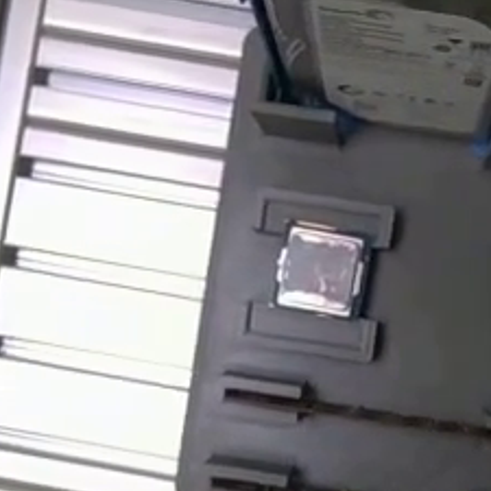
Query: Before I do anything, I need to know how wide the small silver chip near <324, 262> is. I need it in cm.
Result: 3.5 cm
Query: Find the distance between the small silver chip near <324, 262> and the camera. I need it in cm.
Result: 35.1 cm
